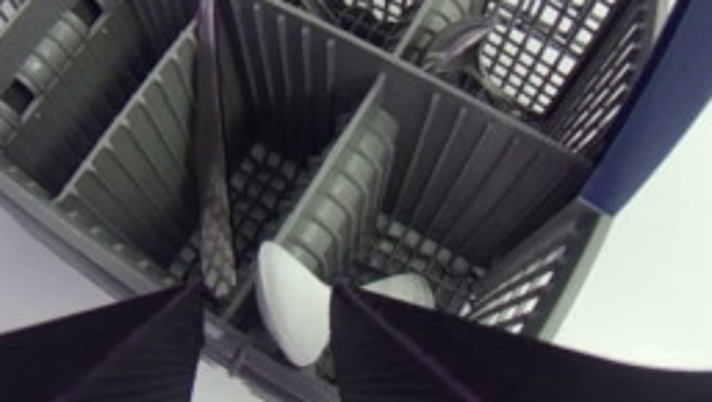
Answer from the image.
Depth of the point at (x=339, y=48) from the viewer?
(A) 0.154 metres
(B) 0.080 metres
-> A
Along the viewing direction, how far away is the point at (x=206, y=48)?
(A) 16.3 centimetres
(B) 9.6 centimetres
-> A
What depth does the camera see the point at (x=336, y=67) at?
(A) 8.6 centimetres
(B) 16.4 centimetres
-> B
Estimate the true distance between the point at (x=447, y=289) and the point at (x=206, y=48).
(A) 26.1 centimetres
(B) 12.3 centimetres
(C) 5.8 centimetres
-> B
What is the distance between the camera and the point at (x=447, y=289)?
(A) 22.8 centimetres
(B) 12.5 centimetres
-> A
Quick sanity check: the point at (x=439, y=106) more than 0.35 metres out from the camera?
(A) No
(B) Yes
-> A
